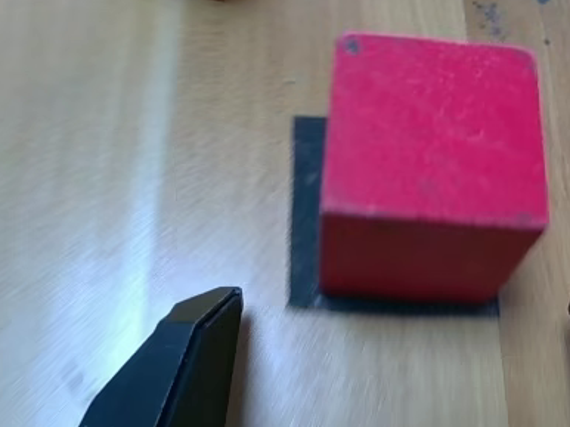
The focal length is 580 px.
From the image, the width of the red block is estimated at 0.041 m.
